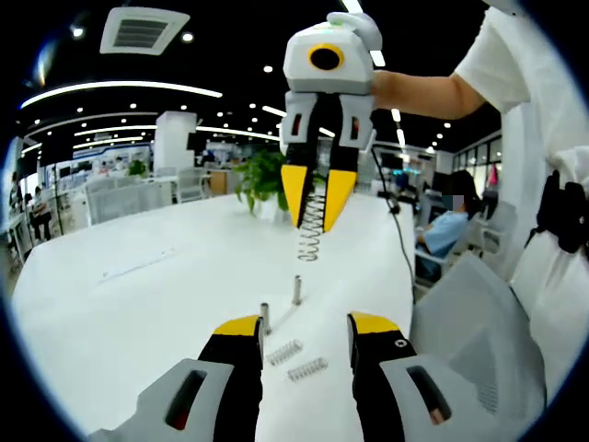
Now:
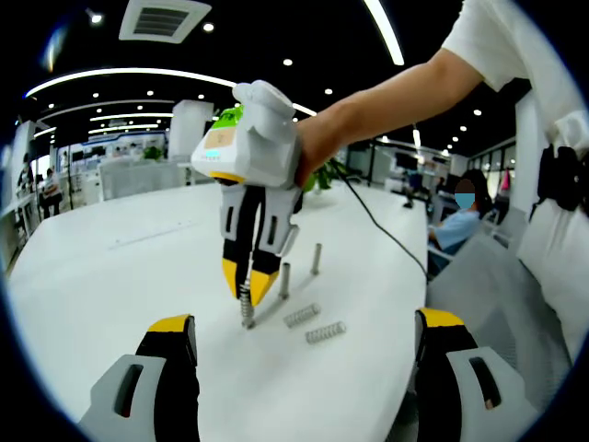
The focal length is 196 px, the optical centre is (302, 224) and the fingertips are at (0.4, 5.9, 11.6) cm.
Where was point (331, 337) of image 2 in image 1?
[313, 373]
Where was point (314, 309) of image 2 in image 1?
[296, 345]
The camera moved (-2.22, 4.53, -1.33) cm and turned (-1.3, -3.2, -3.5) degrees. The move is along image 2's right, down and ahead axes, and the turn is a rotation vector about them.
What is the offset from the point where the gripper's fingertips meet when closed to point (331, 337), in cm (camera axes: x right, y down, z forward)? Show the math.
Same point in image 1: (313, 373)
Lens distortion: too large to triangulate
Estimated depth ≈ 21.4 cm
Right of the camera ≈ 3.6 cm
Down from the camera ≈ 14.1 cm
From the fingertips = (right, down, depth) - fingertips = (3.6, 14.1, 21.4) - (0.4, 5.9, 11.6) = (3.2, 8.2, 9.8) cm
If I closed now, would that point be between the fingertips? no
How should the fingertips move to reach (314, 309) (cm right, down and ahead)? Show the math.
Same point in image 1: (296, 345)
Lens distortion: too large to triangulate
Estimated depth ≈ 25.3 cm
Right of the camera ≈ 1.7 cm
Down from the camera ≈ 11.8 cm
From the fingertips = (right, down, depth) - fingertips = (1.7, 11.8, 25.3) - (0.4, 5.9, 11.6) = (1.3, 5.9, 13.7) cm
If I closed now, would that point be between the fingertips? no
